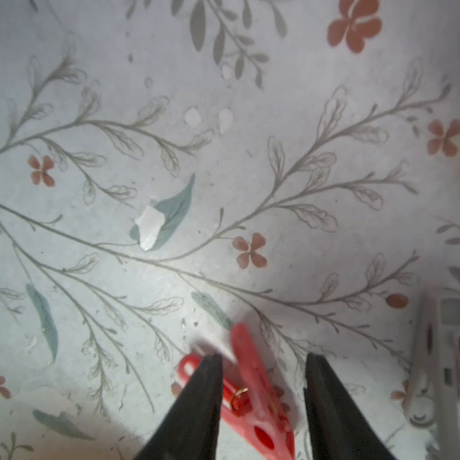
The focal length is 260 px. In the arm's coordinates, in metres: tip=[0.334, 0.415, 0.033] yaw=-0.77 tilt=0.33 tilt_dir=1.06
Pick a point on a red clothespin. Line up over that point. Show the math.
Red clothespin: at (265, 432)
Going straight down, the gripper lands at: (266, 350)
Offset right in the image ≈ 0.000 m
Offset up in the image ≈ -0.032 m
Image right, in the arm's axes = (cos(yaw), sin(yaw)) = (cos(-0.77), sin(-0.77)) = (0.718, -0.696)
Image up, in the arm's axes = (-sin(yaw), cos(yaw)) = (0.696, 0.718)
Move = offset right · image right + offset up · image up = 0.000 · (0.718, -0.696) + (-0.032) · (0.696, 0.718) = (-0.022, -0.023) m
Target = tip + move = (0.334, 0.415) + (-0.022, -0.023) = (0.312, 0.392) m
Distance to move = √((-0.022)² + (-0.023)²) = 0.032 m
Lined up before moving (within 0.02 m)? 0.032 ≥ 0.02, so no
